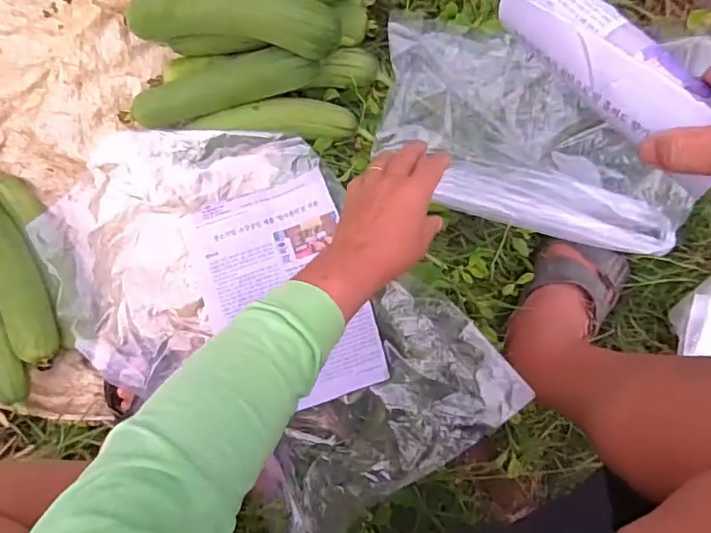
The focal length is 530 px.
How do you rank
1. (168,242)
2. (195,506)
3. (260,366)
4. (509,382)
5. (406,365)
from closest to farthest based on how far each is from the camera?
1. (195,506)
2. (260,366)
3. (509,382)
4. (406,365)
5. (168,242)

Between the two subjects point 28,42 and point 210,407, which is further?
point 28,42

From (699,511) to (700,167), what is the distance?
8.00 inches

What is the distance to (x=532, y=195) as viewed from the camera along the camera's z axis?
636mm

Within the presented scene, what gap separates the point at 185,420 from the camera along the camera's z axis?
290mm

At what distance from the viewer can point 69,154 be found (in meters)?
0.683

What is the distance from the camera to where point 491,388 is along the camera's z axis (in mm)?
553

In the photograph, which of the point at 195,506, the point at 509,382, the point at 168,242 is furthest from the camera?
the point at 168,242

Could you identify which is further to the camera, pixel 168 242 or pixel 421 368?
pixel 168 242

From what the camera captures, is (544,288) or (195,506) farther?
(544,288)

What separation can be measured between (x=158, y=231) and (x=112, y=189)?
0.287 feet

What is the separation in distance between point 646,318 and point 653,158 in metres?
0.397

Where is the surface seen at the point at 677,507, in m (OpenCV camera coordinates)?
(0.194, 0.146, 0.331)

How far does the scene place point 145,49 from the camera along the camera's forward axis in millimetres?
699

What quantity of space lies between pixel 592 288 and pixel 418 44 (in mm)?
361

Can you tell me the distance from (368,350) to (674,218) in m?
0.380

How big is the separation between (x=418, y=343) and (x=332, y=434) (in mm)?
153

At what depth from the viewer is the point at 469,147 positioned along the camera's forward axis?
0.651m

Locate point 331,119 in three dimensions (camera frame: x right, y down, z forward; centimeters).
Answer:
(-3.1, -18.6, 67.0)

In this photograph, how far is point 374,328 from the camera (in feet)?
2.033

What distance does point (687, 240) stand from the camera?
2.154ft

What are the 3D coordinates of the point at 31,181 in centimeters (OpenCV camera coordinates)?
(-44.6, -11.6, 71.3)

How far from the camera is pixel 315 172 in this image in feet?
2.146
